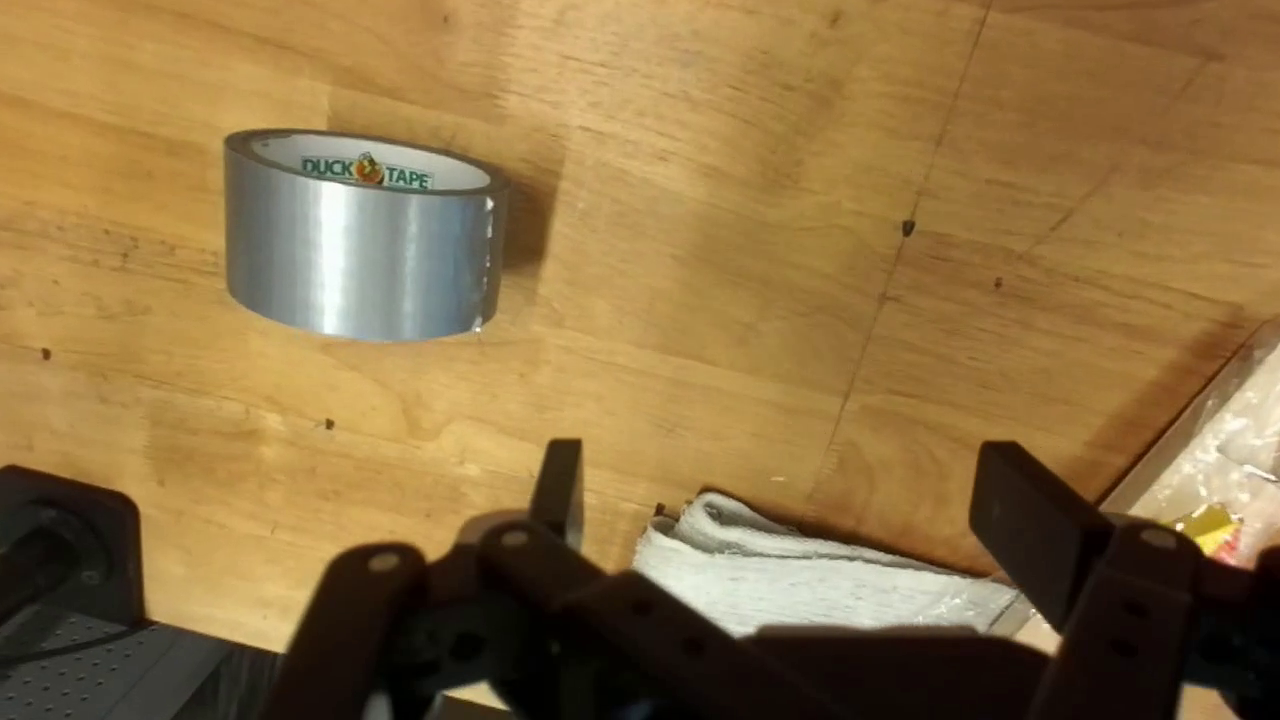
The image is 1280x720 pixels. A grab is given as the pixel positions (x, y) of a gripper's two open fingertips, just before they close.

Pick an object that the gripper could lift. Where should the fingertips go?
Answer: [[275, 102], [406, 345]]

